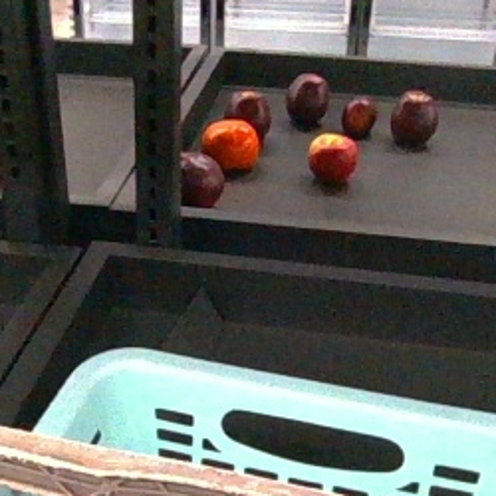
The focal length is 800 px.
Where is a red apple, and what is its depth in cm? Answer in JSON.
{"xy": [332, 153], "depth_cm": 120.8}
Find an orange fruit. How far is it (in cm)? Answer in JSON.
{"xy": [231, 141], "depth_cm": 120.7}
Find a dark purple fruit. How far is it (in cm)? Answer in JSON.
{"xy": [310, 92], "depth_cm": 142.9}
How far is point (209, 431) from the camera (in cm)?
48.4
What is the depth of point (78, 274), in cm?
81.4
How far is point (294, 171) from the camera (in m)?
1.27
